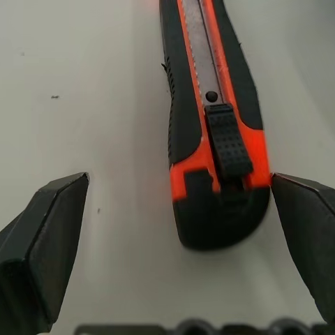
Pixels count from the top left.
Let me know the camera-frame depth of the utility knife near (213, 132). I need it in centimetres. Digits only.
10.1
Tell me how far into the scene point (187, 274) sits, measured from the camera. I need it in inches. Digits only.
4.0
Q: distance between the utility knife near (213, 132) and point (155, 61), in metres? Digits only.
0.052
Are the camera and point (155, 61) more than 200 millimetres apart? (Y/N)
N
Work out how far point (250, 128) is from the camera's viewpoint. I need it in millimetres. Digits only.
104
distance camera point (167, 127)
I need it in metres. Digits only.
0.120
